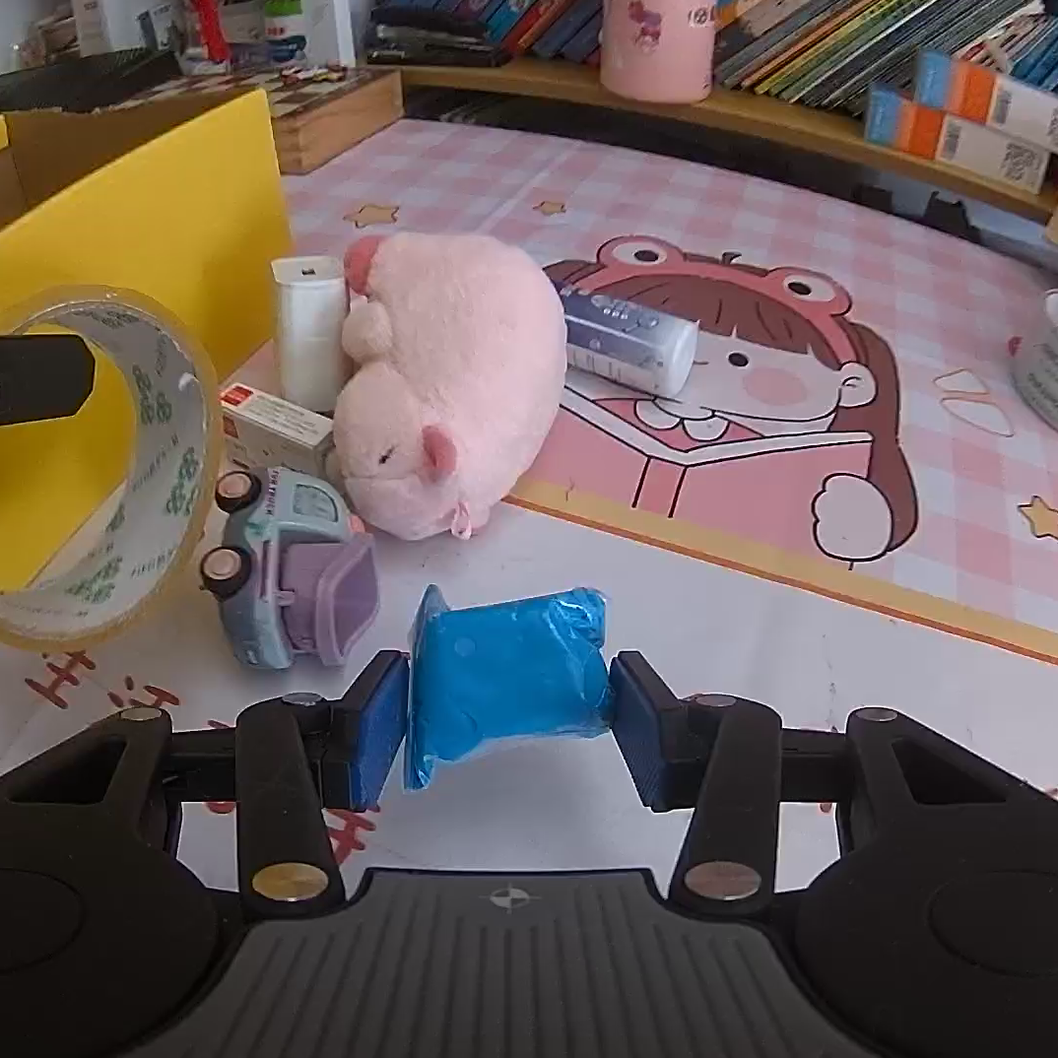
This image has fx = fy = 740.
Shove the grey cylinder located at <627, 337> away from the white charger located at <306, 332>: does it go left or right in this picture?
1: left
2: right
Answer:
2
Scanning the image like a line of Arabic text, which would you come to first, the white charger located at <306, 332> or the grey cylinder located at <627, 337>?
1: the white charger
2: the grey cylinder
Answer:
2
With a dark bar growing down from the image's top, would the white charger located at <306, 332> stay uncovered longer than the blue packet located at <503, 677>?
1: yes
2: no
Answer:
2
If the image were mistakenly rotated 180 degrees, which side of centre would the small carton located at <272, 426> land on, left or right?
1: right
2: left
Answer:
1
